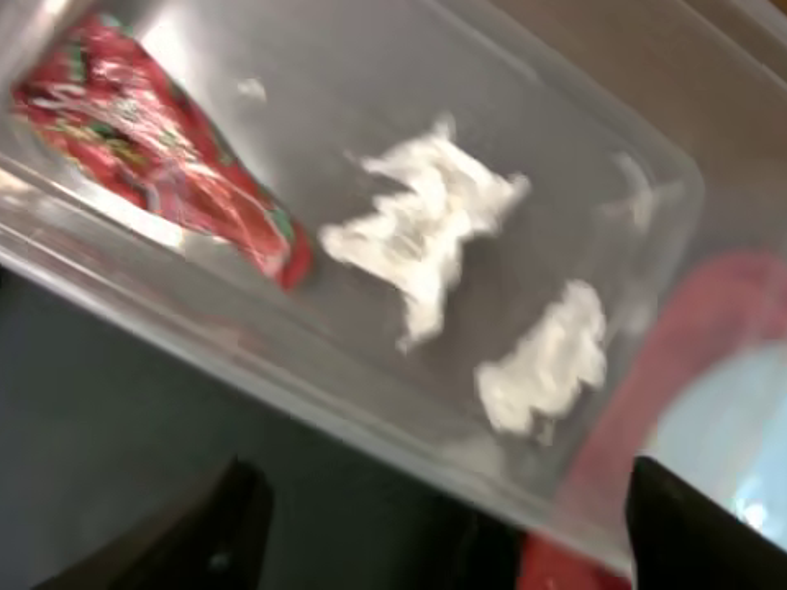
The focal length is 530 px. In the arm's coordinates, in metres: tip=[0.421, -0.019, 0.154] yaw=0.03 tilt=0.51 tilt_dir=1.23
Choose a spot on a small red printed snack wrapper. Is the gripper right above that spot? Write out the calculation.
Small red printed snack wrapper: pixel (107, 108)
Going straight down, the gripper lands at: (377, 373)
Gap right in the picture: about -0.115 m
Gap up in the picture: about 0.113 m
Picture right, in the arm's axes = (cos(yaw), sin(yaw)) = (cos(0.03), sin(0.03)) = (1.000, 0.030)
Picture up, in the arm's axes = (-sin(yaw), cos(yaw)) = (-0.030, 1.000)
Move = gap right * picture right + gap up * picture up = -0.115 * (1.000, 0.030) + 0.113 * (-0.030, 1.000) = (-0.118, 0.110) m
Target = tip + move = (0.421, -0.019) + (-0.118, 0.110) = (0.303, 0.091) m
Length of the move = sqrt((-0.118)^2 + 0.110^2) = 0.161 m
Lined up (within 0.02 m)? 0.161 >= 0.02, so no
